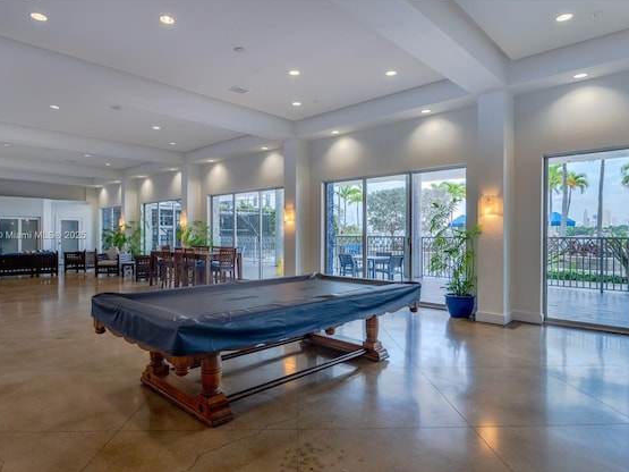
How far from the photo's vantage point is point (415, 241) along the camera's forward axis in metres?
7.25

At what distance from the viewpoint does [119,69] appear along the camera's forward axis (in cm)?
550

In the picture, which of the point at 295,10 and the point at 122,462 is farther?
the point at 295,10

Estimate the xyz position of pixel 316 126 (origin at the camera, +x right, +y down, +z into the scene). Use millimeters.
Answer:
(40, -2220, 7930)

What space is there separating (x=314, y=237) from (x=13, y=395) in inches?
241

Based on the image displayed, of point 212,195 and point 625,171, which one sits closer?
point 625,171

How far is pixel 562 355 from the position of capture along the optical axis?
14.1 feet

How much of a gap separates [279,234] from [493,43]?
6202 mm

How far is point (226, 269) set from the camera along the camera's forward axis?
882 cm

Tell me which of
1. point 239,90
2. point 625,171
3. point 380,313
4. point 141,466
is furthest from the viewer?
point 239,90

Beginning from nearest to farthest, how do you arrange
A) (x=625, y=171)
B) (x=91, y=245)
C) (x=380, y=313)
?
(x=380, y=313) < (x=625, y=171) < (x=91, y=245)

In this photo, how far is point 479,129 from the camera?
5.94 m

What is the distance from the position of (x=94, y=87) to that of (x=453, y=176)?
5745 mm

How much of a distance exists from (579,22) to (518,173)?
2091 mm

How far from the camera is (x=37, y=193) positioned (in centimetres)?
1518

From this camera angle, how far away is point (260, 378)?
360cm

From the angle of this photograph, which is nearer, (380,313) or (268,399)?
(268,399)

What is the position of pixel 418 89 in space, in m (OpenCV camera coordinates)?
(1.68, -2.37, 6.37)

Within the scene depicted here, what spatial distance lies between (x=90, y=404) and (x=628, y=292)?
21.3ft

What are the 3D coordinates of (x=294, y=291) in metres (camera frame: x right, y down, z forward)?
(-0.21, 0.56, 3.97)

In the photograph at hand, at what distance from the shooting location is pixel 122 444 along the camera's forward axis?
2.46 meters

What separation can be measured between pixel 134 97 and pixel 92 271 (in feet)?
33.0

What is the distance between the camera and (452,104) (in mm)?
6315
